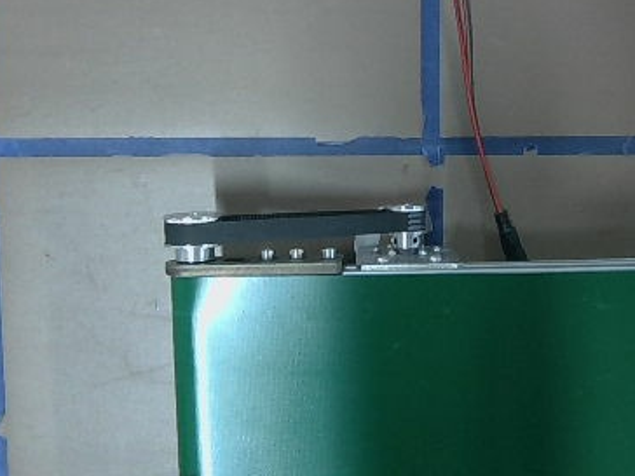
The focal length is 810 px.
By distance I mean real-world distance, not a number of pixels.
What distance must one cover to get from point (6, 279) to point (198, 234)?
14.4 cm

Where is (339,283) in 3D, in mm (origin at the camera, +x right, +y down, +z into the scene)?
(10, 21, 370)

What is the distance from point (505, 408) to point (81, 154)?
257 mm

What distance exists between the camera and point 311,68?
42.8 cm

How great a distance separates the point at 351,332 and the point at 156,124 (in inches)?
6.29

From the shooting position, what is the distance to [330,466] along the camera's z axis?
383 mm

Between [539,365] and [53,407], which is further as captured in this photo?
[53,407]

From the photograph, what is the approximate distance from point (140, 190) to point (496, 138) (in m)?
0.194

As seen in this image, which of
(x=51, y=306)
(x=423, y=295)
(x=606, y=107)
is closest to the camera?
(x=423, y=295)

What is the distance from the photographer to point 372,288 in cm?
36.9

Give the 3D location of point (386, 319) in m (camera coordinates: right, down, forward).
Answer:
(0.032, 0.038, 0.371)

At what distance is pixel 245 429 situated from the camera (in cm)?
38.3

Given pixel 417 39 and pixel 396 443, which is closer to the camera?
pixel 396 443

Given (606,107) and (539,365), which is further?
(606,107)

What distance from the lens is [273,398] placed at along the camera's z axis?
38.0cm

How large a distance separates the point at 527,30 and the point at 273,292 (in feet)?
0.637

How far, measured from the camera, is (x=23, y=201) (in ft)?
1.475

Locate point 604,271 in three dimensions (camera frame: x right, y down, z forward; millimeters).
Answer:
(131, 15, 361)

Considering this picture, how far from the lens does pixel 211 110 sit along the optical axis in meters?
0.435

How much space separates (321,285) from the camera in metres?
0.370

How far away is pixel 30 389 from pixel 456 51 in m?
0.299

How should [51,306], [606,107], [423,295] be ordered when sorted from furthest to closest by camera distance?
1. [51,306]
2. [606,107]
3. [423,295]

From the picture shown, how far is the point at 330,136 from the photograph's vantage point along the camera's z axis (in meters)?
0.433
